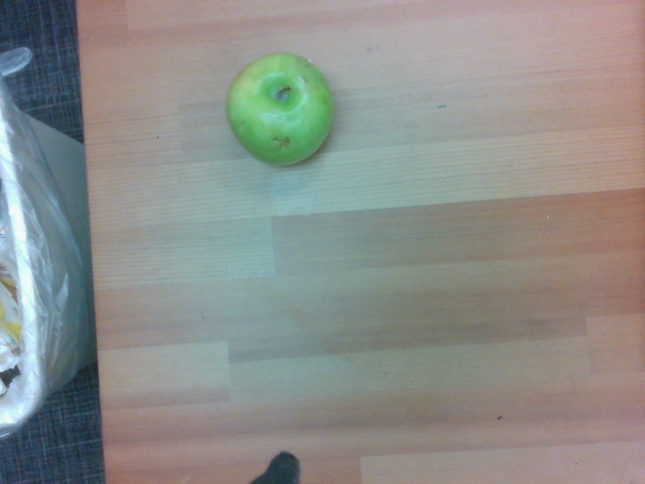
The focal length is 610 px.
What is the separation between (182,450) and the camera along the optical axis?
0.414 m

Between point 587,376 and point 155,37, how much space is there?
373 millimetres

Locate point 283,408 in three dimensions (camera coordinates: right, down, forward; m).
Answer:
(-0.026, 0.112, 0.415)

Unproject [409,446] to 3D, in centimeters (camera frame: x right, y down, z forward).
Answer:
(5.9, 13.6, 41.1)

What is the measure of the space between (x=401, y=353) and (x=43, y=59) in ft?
2.804

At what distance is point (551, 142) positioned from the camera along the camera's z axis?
419 millimetres

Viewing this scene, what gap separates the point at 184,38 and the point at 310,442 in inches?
11.39

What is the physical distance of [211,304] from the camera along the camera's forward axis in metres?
0.420

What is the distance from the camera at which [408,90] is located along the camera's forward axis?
0.422 meters

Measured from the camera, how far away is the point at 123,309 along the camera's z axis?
423 mm

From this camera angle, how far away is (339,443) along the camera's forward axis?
412 millimetres

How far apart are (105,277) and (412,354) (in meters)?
0.218

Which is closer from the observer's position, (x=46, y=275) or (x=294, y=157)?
(x=294, y=157)

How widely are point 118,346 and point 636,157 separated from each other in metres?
0.375

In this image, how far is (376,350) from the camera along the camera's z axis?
41.6 centimetres

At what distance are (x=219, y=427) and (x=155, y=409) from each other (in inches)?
1.76

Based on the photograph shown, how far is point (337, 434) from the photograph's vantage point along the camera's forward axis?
413 millimetres

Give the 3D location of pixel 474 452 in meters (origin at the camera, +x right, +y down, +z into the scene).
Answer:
(0.101, 0.139, 0.410)

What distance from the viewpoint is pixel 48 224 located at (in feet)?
1.798
